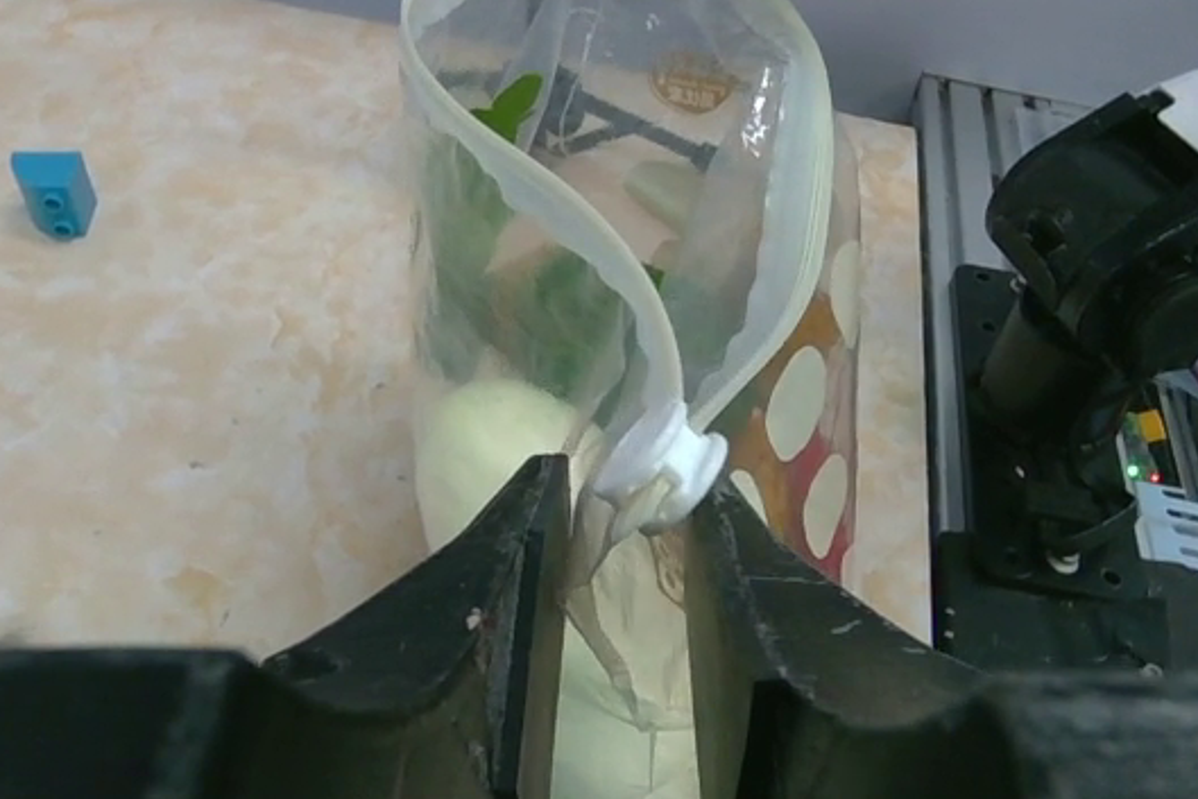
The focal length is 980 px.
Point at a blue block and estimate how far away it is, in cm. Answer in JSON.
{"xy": [53, 177], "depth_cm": 46.9}
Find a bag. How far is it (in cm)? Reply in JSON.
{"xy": [632, 161], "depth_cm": 28.8}
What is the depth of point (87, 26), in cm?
62.4
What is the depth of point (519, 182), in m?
0.17
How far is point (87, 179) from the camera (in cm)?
49.3
